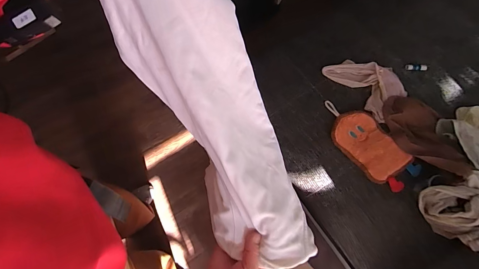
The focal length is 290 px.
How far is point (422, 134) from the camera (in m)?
0.745
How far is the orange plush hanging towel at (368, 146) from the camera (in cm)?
82.2
